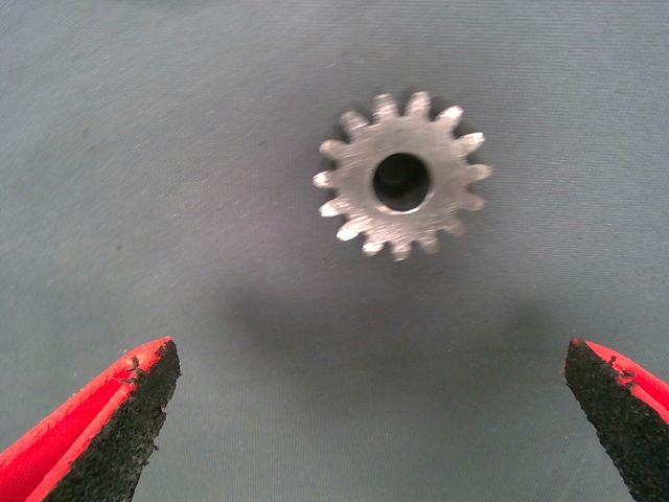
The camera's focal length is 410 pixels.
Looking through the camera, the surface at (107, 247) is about 0.137 m away.
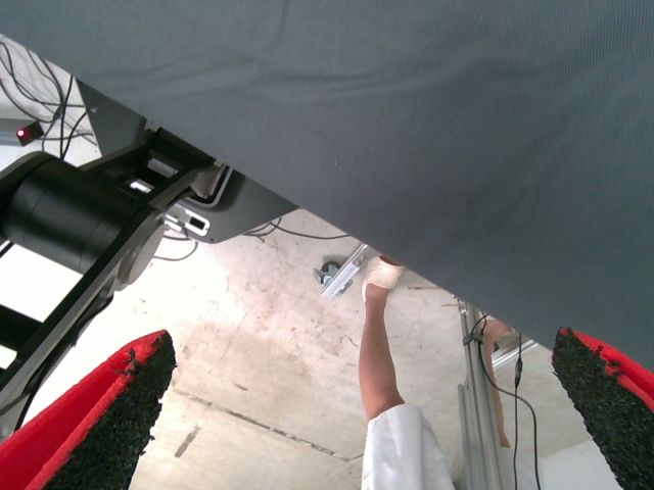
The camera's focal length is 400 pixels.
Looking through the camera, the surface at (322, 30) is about 0.183 m away.
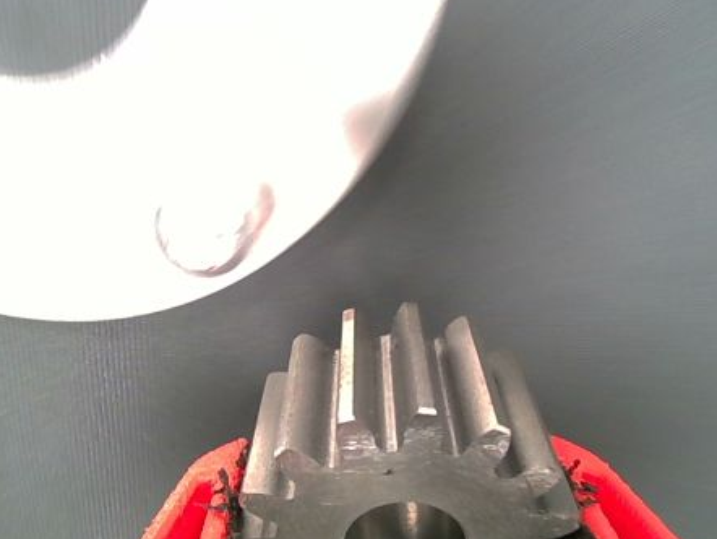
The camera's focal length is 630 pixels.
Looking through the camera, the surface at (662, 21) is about 0.114 m away.
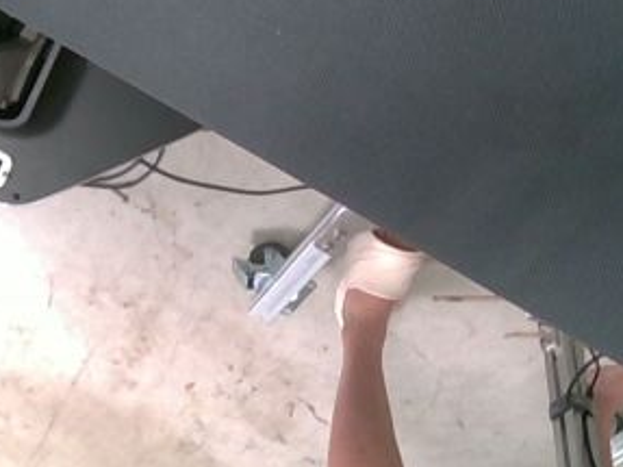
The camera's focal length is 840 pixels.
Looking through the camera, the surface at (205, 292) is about 1.603 m away.
